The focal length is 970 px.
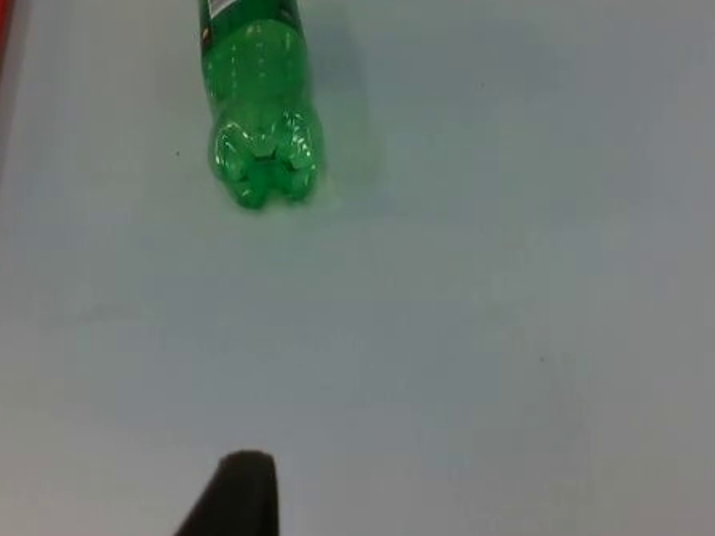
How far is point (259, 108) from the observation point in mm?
515

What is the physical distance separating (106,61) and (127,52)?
16mm

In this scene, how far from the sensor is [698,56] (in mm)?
594

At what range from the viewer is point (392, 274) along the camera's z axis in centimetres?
50.1

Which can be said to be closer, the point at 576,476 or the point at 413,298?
the point at 576,476

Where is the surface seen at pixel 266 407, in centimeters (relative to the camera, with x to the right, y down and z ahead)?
(-4.3, 6.5, 45.4)

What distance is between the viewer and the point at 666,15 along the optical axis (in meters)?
0.622

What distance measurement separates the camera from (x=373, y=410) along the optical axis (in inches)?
17.71

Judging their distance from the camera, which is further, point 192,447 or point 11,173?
point 11,173

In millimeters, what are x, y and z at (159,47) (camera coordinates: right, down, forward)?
(-130, -145, 635)

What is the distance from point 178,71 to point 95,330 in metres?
0.205

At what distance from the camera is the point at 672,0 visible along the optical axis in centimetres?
63.1

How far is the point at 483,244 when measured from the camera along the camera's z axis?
51.0 cm

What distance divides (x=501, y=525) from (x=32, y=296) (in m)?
0.264

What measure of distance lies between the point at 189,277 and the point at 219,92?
109 millimetres

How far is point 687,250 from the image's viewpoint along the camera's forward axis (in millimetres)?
500

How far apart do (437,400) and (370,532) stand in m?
0.070

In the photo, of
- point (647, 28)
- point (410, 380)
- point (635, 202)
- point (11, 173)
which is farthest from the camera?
point (647, 28)

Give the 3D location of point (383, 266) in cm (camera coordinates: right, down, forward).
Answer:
(1.3, -0.1, 50.5)

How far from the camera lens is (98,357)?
1.567ft

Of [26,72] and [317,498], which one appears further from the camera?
[26,72]

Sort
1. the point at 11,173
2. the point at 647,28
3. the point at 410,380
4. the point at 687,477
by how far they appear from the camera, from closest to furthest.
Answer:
the point at 687,477 → the point at 410,380 → the point at 11,173 → the point at 647,28

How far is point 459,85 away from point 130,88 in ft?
0.677
